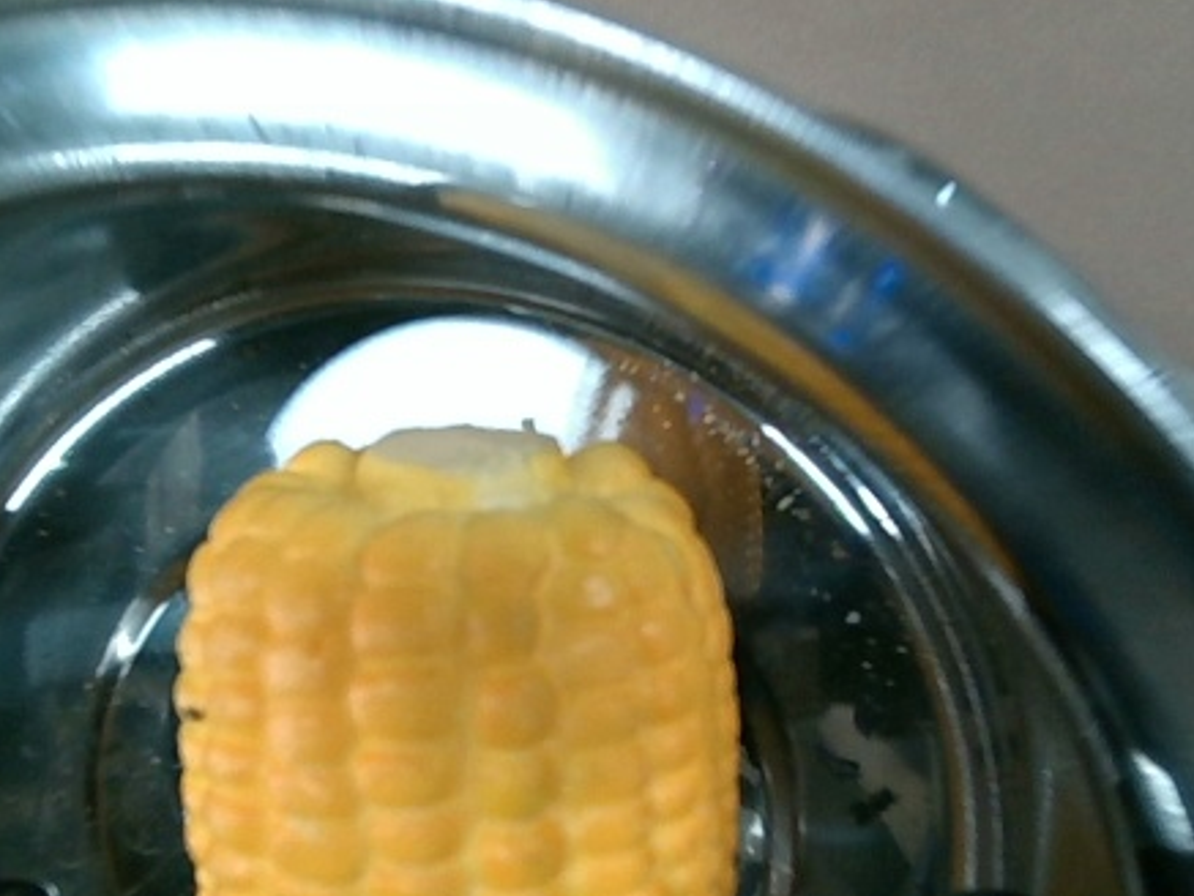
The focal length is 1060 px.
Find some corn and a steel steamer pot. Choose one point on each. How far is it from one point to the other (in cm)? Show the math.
Corn: at (457, 700), depth ≈ 8.8 cm
Steel steamer pot: at (91, 225), depth ≈ 12.7 cm
Gap in the image plane ≈ 6.9 cm
Depth gap = 12.7 − 8.8 = 3.9 cm
Distance = √(gap in the image plane² + depth gap²) = √(6.9² + 3.9²) = 7.9 cm
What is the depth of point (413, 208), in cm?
10.8
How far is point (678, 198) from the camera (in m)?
0.100
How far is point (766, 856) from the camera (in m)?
0.133
